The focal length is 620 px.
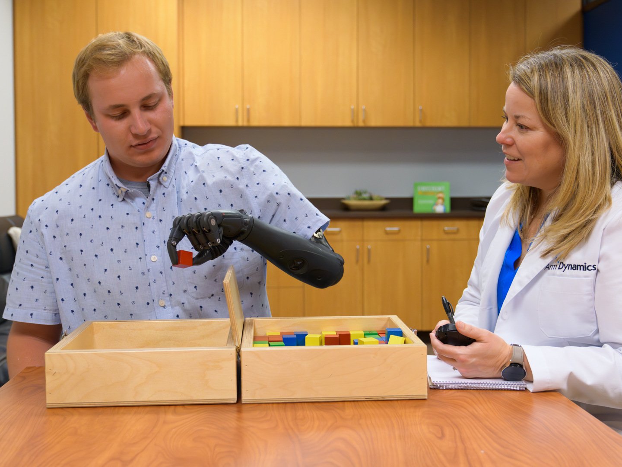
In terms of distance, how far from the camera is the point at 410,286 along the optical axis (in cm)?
474

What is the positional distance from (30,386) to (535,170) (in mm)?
1149

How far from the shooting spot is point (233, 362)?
1.02 m

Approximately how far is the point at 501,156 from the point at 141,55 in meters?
4.31

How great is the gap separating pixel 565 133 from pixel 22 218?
3451mm

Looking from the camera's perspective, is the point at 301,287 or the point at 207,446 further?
the point at 301,287

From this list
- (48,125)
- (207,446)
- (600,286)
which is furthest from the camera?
(48,125)

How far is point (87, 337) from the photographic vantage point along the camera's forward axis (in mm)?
1212

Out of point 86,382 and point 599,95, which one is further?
point 599,95

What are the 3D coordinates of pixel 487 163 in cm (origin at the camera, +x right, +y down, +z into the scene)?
(154, -61, 535)

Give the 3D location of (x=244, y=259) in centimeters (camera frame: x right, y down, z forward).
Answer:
(-16, 6, 150)

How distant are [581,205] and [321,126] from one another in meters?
3.79

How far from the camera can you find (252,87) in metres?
4.81

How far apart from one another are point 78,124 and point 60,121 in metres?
0.13

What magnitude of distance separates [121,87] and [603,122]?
1060 millimetres

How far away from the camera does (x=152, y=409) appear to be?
3.35ft

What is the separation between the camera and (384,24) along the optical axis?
483 centimetres

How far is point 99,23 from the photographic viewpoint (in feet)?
14.2

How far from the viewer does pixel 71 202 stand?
1.51 metres

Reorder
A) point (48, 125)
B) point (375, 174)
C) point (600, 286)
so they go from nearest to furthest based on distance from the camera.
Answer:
1. point (600, 286)
2. point (48, 125)
3. point (375, 174)

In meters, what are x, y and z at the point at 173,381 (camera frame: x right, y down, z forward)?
(-0.22, 0.24, 1.03)

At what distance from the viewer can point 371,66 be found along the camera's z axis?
4.83 m

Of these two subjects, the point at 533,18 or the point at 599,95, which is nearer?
the point at 599,95
